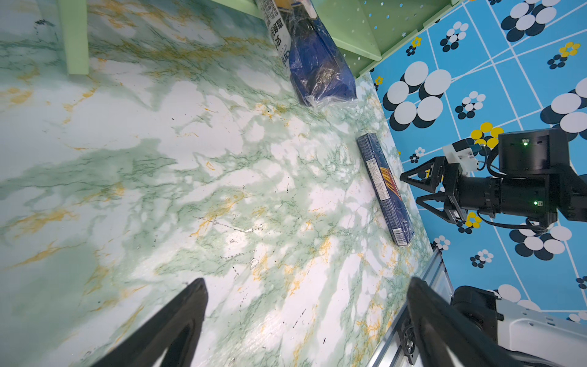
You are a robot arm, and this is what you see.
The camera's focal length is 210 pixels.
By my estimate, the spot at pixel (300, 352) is 25.4 cm from the camera.
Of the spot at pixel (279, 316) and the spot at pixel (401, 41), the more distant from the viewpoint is the spot at pixel (401, 41).
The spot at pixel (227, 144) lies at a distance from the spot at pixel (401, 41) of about 44.0 cm.
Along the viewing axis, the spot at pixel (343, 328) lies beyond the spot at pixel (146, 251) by 13.0 cm.
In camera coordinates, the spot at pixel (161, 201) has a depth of 20.1 cm.
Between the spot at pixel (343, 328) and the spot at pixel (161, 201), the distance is 30.1 cm.
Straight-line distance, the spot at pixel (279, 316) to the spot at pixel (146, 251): 16.2 cm.
